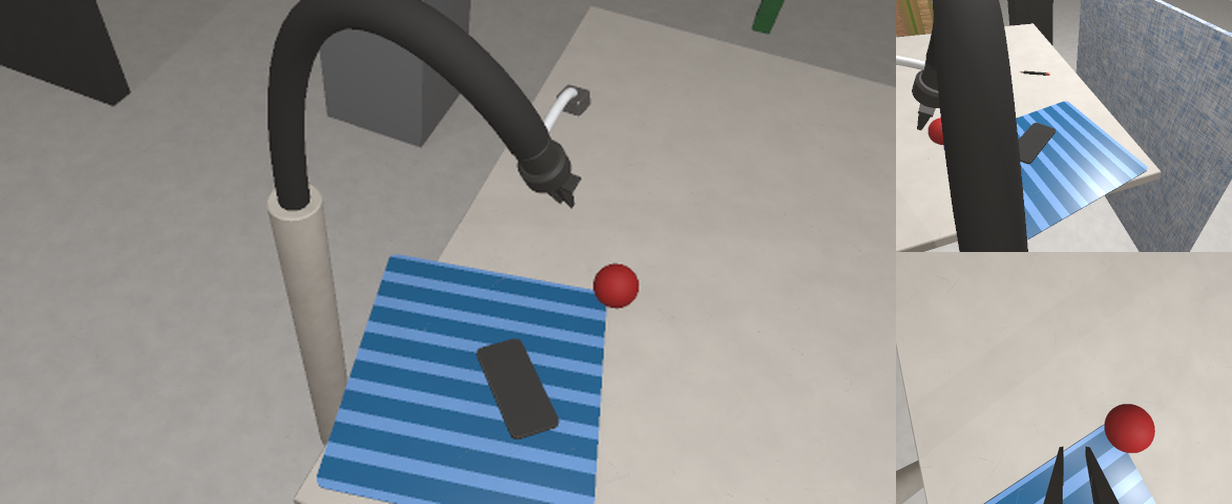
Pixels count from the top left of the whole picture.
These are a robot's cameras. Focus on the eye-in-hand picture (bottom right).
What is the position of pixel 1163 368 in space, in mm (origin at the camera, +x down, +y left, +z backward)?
(-17, -180, -324)

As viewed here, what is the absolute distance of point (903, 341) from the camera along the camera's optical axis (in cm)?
24.2

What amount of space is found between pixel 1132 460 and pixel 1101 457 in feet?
0.180

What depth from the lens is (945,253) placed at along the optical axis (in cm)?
27.4

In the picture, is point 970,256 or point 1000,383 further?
point 970,256

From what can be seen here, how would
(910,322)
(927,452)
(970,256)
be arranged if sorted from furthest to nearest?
(970,256) → (910,322) → (927,452)

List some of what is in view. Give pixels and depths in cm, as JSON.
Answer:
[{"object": "ball", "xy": [1130, 428], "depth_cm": 22.1}]

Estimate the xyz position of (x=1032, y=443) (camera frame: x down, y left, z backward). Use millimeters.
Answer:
(93, 45, -256)

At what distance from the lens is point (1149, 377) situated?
0.315 m

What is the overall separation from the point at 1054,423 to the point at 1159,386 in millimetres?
196

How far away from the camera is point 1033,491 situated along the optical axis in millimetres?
243

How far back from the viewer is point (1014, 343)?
0.274m

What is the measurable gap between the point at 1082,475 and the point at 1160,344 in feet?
0.866

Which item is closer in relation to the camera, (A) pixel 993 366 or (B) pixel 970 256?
(A) pixel 993 366

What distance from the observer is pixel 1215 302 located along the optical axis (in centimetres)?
38.0

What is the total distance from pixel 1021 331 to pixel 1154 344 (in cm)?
23.7

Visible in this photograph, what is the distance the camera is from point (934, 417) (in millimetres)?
235

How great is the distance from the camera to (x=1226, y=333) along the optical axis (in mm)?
372
